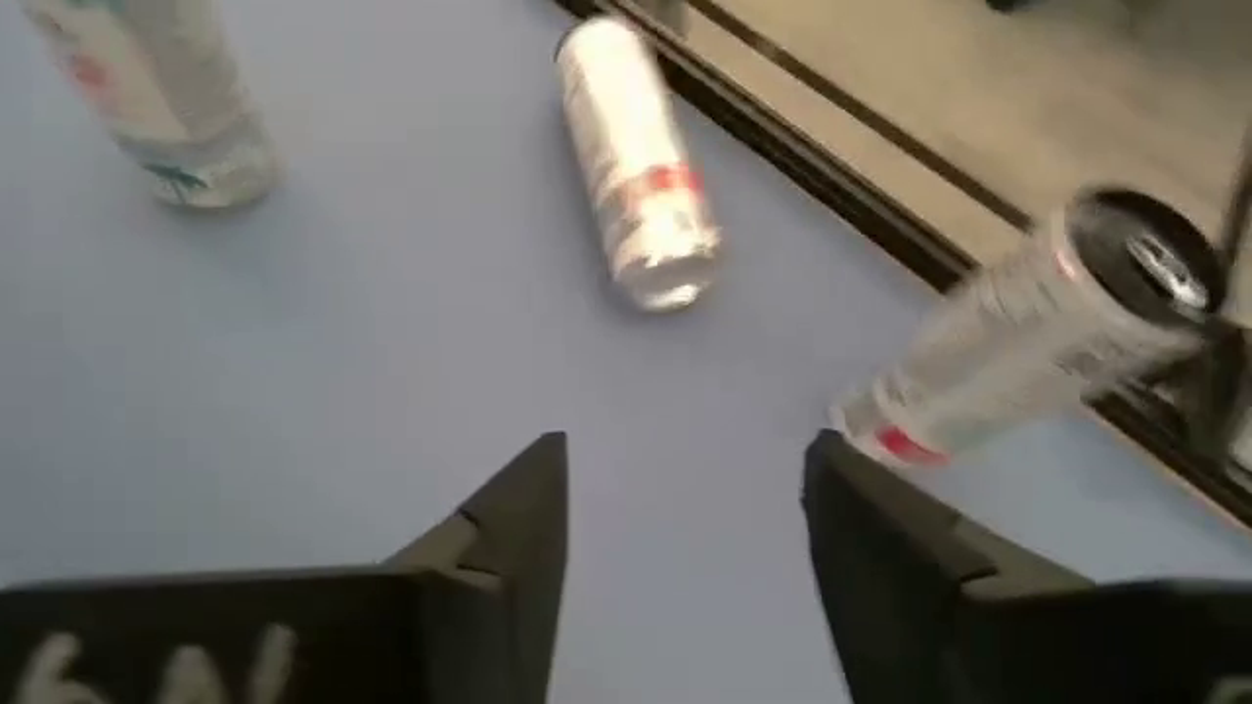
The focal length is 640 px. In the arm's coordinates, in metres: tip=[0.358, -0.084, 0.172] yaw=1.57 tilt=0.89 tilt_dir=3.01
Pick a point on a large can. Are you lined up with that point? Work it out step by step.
Large can: pixel (1092, 304)
Where the gripper would land if it went straight down: (592, 604)
Error right in the picture: about 0.131 m
Error up in the picture: about 0.069 m
Picture right, in the arm's axes = (cos(yaw), sin(yaw)) = (cos(1.57), sin(1.57)) = (0.001, 1.000)
Picture up, in the arm's axes = (-sin(yaw), cos(yaw)) = (-1.000, 0.001)
Move = error right * picture right + error up * picture up = 0.131 * (0.001, 1.000) + 0.069 * (-1.000, 0.001) = (-0.069, 0.131) m
Goal = tip + move = (0.358, -0.084) + (-0.069, 0.131) = (0.289, 0.047) m
Length of the move = sqrt((-0.069)^2 + 0.131^2) = 0.148 m
Lined up (within 0.02 m)? 0.148 >= 0.02, so no
